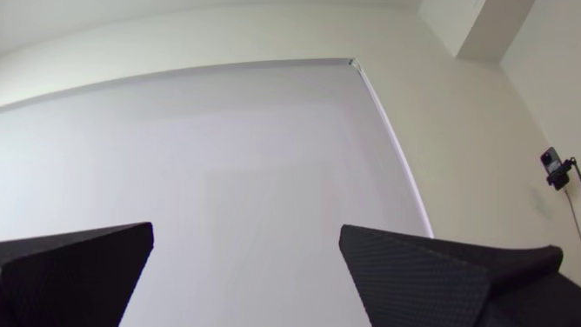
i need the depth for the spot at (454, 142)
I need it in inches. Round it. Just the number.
36

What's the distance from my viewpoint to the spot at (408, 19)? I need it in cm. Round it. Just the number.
121

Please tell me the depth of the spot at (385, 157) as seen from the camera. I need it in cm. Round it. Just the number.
83

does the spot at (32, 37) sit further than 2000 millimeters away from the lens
No

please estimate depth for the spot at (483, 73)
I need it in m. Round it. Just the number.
1.13

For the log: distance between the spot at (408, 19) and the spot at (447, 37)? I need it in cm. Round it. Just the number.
21

